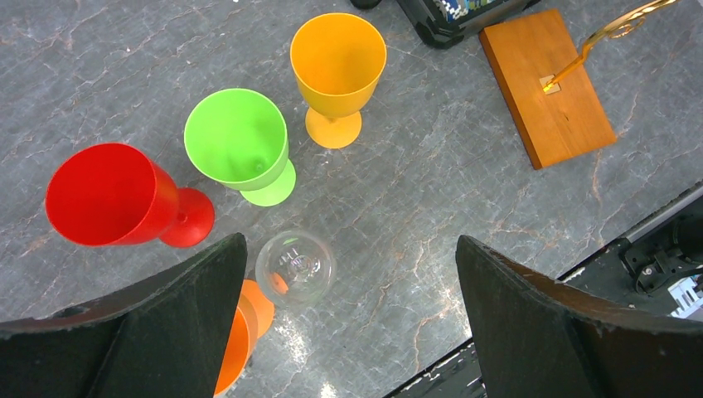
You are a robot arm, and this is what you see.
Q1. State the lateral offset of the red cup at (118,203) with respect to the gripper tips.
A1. left by 9.1 inches

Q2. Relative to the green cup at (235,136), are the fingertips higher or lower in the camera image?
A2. lower

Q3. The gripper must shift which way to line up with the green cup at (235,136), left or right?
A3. left

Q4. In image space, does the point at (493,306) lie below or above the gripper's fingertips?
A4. below

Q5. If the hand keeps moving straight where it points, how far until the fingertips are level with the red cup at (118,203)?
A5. 5.5 inches

